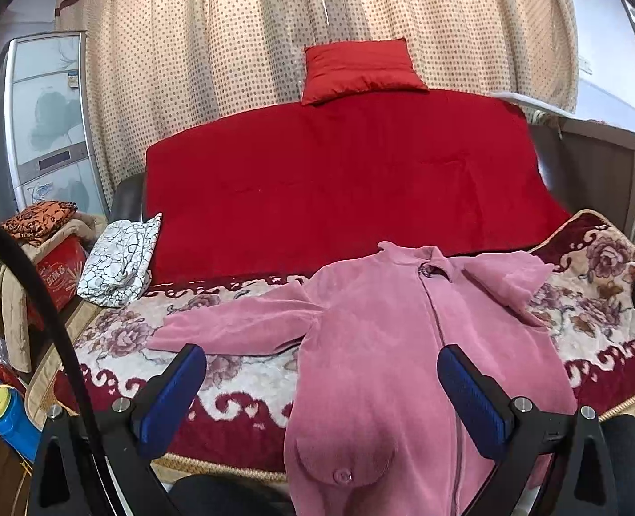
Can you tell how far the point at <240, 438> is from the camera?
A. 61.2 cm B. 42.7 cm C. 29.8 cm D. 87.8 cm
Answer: C. 29.8 cm
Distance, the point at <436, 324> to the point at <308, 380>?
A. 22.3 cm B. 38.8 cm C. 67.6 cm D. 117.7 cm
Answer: A. 22.3 cm
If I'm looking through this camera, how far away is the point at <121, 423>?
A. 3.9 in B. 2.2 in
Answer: B. 2.2 in
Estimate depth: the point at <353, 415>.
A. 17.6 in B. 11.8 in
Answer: B. 11.8 in
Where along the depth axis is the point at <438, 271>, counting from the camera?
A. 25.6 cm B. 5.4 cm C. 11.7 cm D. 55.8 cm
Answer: D. 55.8 cm
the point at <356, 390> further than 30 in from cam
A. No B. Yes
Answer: A. No
